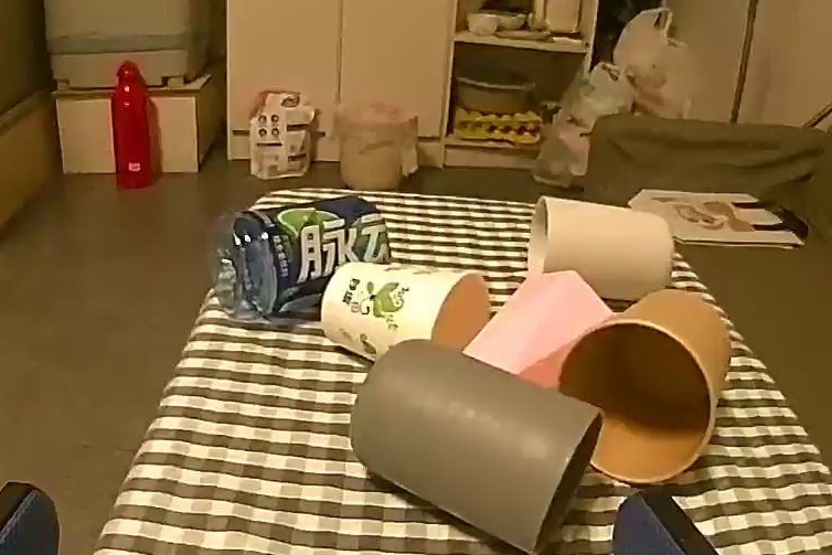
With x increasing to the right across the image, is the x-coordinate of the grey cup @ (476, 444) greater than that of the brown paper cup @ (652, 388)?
no

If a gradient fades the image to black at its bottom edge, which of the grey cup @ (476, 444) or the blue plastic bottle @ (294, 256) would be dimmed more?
the grey cup

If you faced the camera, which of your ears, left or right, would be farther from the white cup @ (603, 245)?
right

